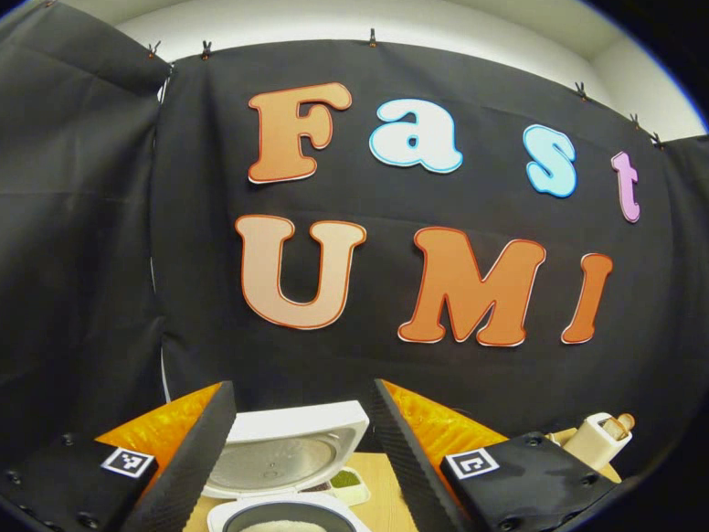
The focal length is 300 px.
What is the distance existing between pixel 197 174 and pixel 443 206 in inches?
24.27

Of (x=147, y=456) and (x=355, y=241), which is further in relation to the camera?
(x=355, y=241)

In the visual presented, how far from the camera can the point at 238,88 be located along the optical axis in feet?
2.01

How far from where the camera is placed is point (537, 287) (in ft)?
2.04

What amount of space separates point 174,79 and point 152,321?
34.13 inches

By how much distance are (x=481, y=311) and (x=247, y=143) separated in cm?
72.6

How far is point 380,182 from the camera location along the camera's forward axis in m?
0.62

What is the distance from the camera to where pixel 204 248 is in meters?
0.68

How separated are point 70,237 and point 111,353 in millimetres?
349

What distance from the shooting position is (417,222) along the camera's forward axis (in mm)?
625

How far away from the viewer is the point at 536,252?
61.4 centimetres

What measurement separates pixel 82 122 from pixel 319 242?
0.66m

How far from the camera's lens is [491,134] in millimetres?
600

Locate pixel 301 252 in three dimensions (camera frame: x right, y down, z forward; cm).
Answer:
(-11.9, -3.4, 64.5)

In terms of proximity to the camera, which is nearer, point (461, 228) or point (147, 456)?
point (147, 456)

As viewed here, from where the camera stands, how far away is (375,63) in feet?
1.96

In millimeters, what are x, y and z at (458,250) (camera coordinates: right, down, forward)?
(234, -39, 624)

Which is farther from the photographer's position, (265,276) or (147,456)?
(265,276)

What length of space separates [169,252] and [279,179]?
1.217 ft

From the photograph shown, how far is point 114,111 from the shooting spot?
0.45m

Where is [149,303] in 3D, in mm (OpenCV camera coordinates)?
(-567, 122, 663)
